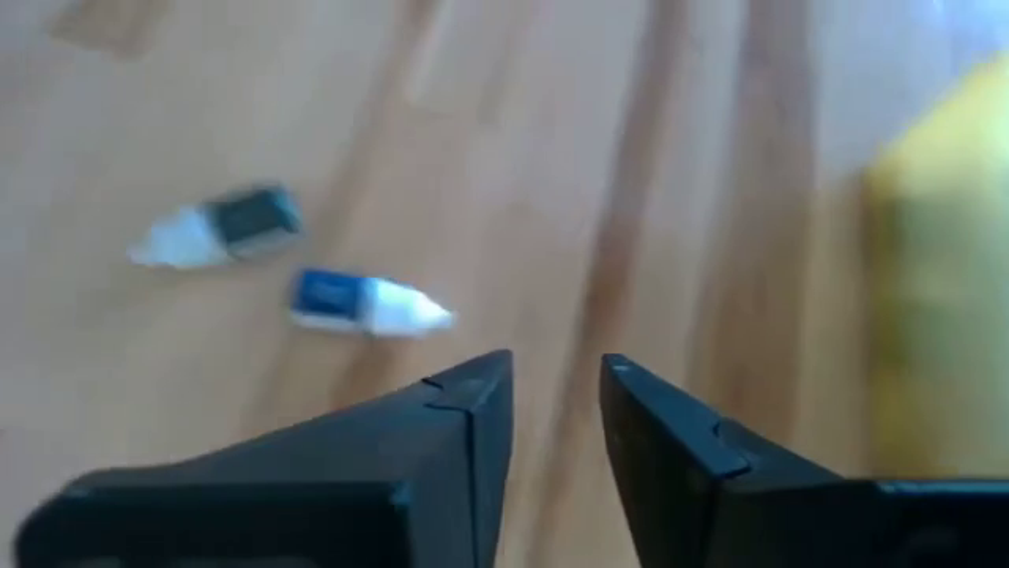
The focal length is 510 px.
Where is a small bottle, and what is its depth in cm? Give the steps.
Pixel: (352, 305)
Opposite edges: (370, 333), (377, 278)
Size in pixels = sqrt((377 - 370)^2 + (333 - 278)^2) = 55 px
Physical size ≈ 1.8 cm
Depth = focal length * physical size / size in pixels = 510 * 1.8 / 55 = 16.7 cm
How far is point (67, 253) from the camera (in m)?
0.162
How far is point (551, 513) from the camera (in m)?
0.164
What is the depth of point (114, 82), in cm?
17.8
